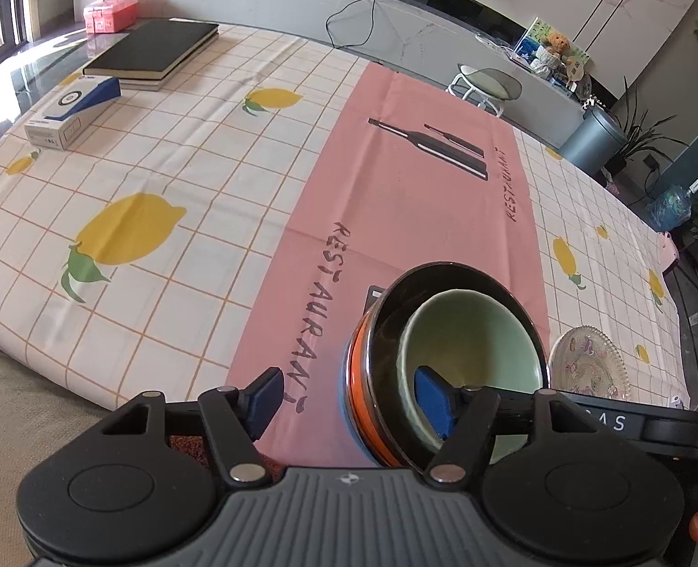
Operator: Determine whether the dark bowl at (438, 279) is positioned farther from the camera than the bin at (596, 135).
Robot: nope
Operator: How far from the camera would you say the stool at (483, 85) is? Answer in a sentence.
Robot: The stool at (483, 85) sits about 1191 millimetres away.
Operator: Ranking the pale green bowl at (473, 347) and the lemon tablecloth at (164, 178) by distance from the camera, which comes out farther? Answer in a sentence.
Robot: The farther one is the lemon tablecloth.
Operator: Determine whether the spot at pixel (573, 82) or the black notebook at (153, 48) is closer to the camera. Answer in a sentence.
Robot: That would be the black notebook at (153, 48).
